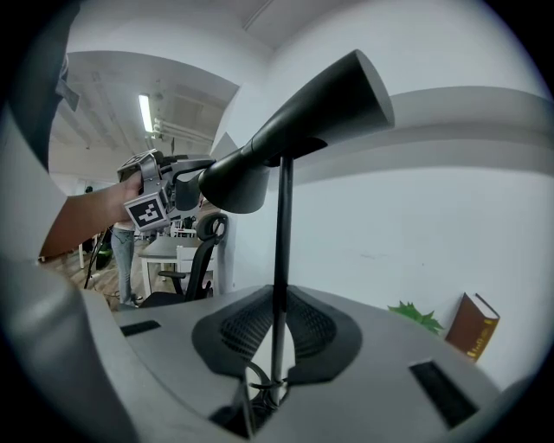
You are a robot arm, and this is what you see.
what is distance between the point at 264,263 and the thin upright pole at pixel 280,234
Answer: About 713 mm.
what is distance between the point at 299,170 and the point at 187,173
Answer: About 535 mm.
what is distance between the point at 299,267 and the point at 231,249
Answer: About 401 mm.
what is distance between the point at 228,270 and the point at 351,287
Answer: About 668 mm.
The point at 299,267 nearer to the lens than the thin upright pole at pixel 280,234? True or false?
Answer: False.
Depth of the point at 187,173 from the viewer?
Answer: About 222 mm.
